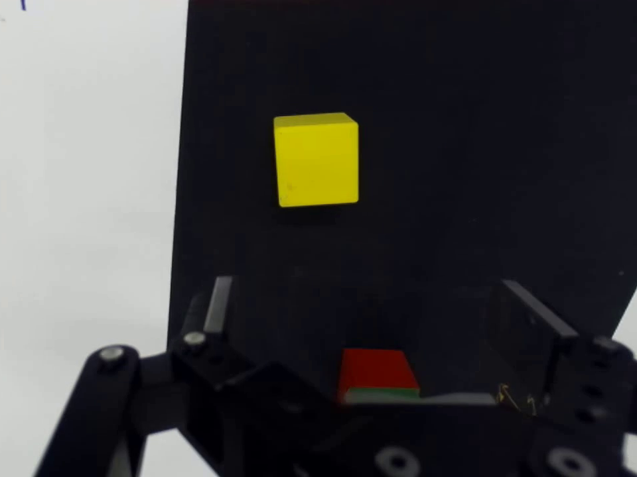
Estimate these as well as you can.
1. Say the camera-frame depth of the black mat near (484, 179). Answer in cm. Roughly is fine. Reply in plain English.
Roughly 36 centimetres from the viewpoint.
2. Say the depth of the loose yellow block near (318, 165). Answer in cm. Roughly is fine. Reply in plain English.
Roughly 29 centimetres from the viewpoint.
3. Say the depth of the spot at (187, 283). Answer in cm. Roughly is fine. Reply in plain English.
Roughly 37 centimetres from the viewpoint.
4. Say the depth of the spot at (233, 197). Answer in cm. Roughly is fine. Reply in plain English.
Roughly 35 centimetres from the viewpoint.
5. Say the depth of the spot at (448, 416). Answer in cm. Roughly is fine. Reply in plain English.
Roughly 9 centimetres from the viewpoint.
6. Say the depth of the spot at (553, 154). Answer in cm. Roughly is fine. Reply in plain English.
Roughly 36 centimetres from the viewpoint.
